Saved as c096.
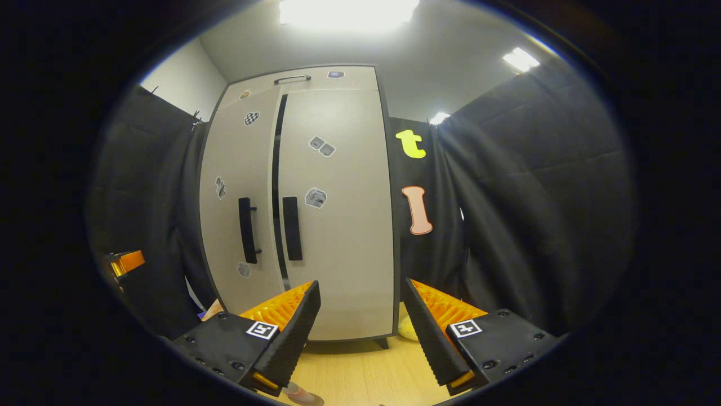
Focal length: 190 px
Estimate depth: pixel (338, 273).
roughly 13.9 inches

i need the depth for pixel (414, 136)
roughly 44.9 inches

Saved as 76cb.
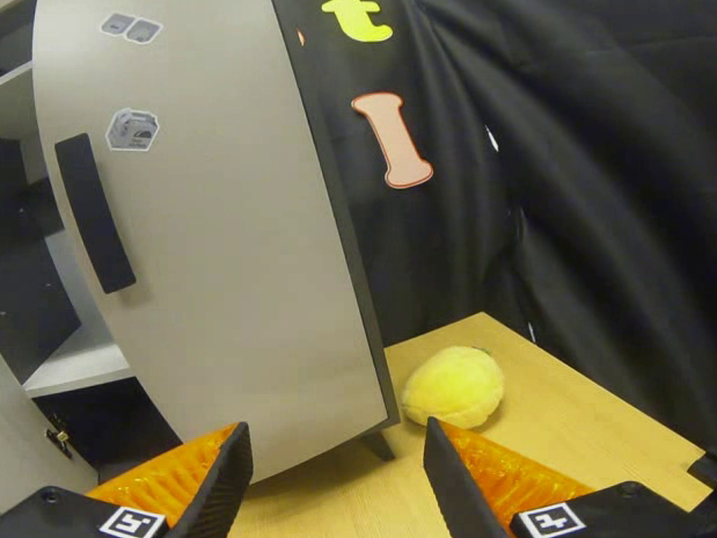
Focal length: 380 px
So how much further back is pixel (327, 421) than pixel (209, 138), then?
roughly 5.0 inches

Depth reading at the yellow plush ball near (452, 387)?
roughly 22.4 inches

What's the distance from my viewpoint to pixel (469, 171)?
roughly 40.3 inches

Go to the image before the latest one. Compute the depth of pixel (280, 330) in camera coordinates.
roughly 2.6 inches

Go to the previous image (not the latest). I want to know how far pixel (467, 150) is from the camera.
roughly 36.4 inches

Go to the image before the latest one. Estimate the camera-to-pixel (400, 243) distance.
roughly 36.0 inches

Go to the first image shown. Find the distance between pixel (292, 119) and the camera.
roughly 13.3 inches

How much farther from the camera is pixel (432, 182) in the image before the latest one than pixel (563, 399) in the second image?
20.4 inches

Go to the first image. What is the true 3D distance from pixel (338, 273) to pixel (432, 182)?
roughly 37.7 inches

